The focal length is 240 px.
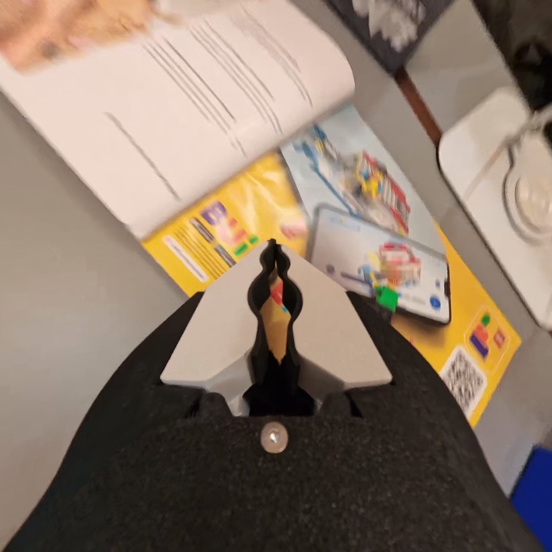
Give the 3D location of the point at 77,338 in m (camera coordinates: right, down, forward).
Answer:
(-0.103, 0.032, 0.127)

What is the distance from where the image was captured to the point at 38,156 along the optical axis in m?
0.129

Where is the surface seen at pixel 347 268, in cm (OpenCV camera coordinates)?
(5.4, -0.5, 17.6)

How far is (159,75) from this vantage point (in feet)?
0.449

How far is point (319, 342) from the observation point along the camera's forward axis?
7.5 centimetres

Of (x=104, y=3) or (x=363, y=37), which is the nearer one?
(x=104, y=3)

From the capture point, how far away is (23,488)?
0.376ft

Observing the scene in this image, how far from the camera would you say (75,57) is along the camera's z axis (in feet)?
0.420

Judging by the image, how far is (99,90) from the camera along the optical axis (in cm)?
12.6

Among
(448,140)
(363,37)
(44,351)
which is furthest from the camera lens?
(448,140)

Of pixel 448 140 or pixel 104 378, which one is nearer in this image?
pixel 104 378

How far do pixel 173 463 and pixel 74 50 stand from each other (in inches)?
7.84

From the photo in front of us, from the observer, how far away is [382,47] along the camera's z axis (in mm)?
201

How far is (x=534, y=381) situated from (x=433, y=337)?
13.4 cm

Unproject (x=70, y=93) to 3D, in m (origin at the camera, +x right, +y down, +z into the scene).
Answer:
(-0.106, -0.095, 0.125)

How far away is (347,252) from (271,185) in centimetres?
7.4

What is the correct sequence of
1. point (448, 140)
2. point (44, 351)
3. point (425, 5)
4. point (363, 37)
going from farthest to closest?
point (448, 140)
point (363, 37)
point (425, 5)
point (44, 351)

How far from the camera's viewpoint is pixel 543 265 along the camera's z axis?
24.9 cm

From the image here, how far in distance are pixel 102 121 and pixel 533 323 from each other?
39.0 cm

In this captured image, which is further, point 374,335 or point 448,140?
point 448,140

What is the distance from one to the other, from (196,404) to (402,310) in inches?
6.88

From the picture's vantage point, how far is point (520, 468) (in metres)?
0.210

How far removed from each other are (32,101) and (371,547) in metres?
0.208
